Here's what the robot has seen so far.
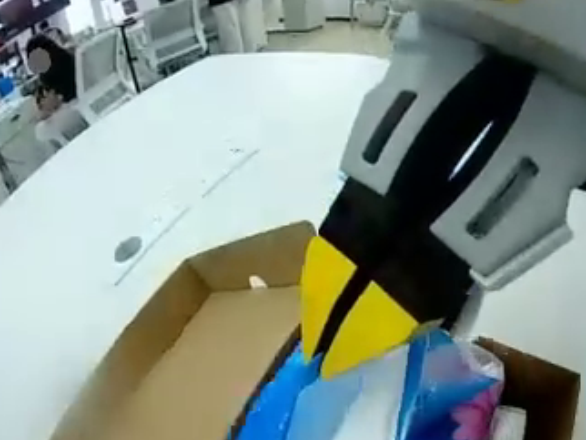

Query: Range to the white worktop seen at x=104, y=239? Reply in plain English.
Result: About 18.6 in.
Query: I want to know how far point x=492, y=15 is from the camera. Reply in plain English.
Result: It's 2.9 in away.
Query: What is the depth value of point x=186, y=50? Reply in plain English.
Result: That's 113.2 in.
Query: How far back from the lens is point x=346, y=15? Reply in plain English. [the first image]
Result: About 168.1 in from the camera.
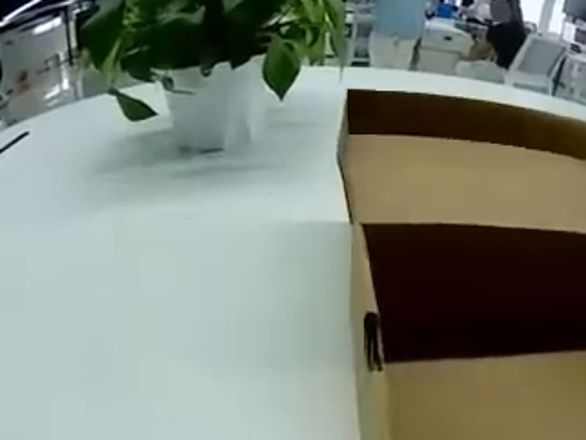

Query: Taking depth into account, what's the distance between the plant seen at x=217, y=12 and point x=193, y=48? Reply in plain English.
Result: About 1.9 in.
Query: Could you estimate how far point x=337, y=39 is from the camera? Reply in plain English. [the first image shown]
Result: That's 145.2 in.
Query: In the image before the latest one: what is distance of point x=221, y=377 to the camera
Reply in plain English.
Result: Point x=221, y=377 sits about 8.2 in away.
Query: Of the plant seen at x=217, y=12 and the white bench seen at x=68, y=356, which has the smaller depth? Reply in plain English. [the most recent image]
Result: Going with the white bench.
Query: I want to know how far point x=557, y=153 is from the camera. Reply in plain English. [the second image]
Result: 11.9 in.
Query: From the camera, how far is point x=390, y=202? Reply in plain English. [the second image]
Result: About 8.7 in from the camera.
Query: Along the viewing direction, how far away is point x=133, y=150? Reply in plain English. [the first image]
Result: 26.4 in or so.
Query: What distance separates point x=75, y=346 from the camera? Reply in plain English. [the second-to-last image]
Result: I'd say 13.7 in.
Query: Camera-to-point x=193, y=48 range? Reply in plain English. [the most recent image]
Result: It's about 15.8 in away.
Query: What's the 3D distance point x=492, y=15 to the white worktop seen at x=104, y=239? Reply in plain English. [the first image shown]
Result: They're about 19.8 in apart.
